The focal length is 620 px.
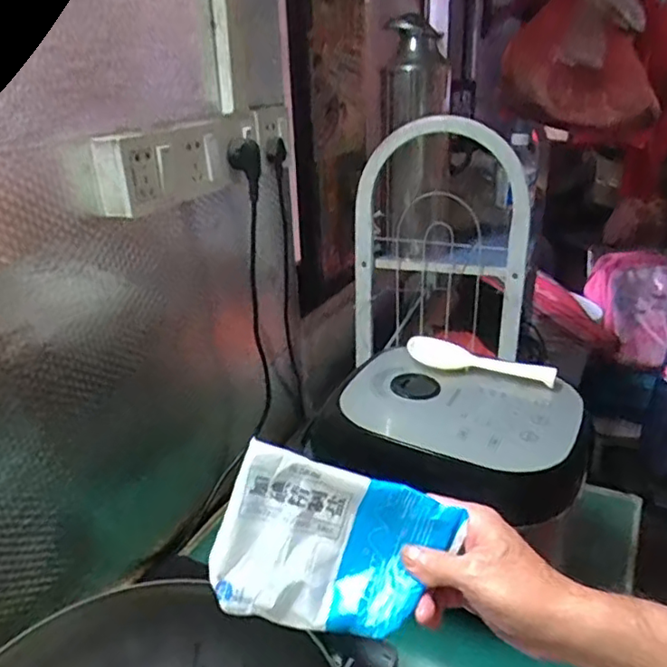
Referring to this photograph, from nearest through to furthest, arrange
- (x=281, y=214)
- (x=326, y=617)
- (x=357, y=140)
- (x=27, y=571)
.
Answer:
1. (x=326, y=617)
2. (x=27, y=571)
3. (x=281, y=214)
4. (x=357, y=140)

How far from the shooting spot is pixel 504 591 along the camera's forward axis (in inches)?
15.22

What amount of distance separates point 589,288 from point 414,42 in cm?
142.4

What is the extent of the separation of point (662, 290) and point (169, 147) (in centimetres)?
205.3

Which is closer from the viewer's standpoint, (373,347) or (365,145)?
(373,347)

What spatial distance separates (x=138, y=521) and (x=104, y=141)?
51.9 cm

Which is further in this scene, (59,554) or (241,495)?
(59,554)

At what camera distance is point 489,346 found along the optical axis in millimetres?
1240

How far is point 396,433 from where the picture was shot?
2.331ft

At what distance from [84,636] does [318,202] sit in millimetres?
882

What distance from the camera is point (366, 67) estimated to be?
1.324 m

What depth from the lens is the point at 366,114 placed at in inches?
53.03

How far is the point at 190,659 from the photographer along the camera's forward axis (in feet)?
2.018

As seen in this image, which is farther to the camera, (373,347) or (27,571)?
(373,347)

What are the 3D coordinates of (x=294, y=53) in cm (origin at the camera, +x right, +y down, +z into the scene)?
(-7.1, -50.9, 112.4)

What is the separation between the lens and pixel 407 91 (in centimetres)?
109.9

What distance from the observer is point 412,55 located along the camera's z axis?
1075 mm

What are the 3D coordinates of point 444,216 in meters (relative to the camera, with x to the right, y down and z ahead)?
(0.202, -0.212, 1.118)

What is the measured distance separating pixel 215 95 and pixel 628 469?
5.315ft

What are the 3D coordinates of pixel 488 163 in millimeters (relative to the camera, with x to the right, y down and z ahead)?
(314, -345, 1252)

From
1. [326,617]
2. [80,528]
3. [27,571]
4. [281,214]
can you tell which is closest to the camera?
[326,617]

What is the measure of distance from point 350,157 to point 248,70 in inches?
17.70

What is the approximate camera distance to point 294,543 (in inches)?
17.14
